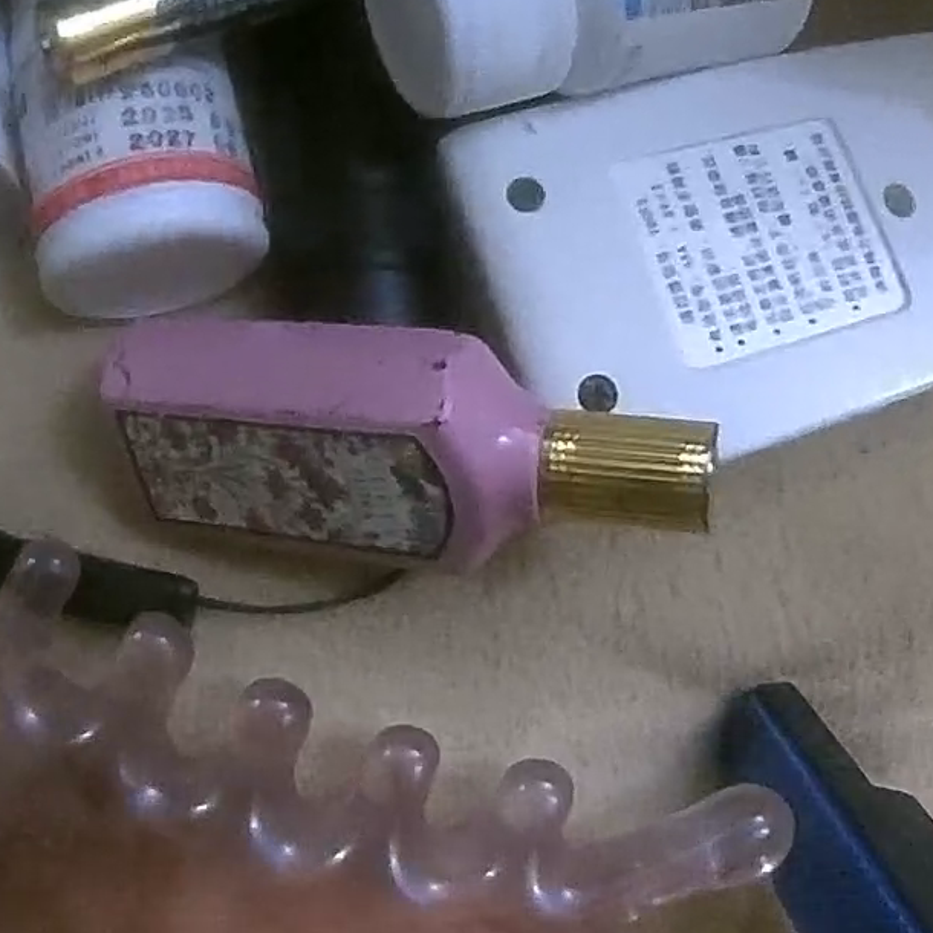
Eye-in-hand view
Does the white pill bottle located at [138, 169] sit sideways between the pink perfume bottle located at [358, 438] and the image's left edge? -> yes
In standard image pixel coordinates, would the check x(the pink perfume bottle located at [358, 438]) > x(the translucent pink comb-like massager) pass? -> yes
If y counts upward from the bottom of the image, does max(y of the white pill bottle located at [138, 169], y of the pink perfume bottle located at [358, 438]) equal the y of the white pill bottle located at [138, 169]? -> yes
Would the translucent pink comb-like massager be in the half of this photo touching the neighbouring image if the neighbour went on the left? -> yes
